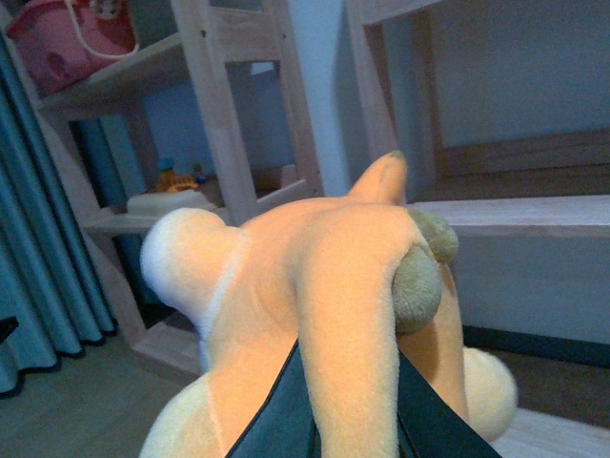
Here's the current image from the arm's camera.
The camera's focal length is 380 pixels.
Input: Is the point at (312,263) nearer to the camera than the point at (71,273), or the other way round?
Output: the point at (312,263)
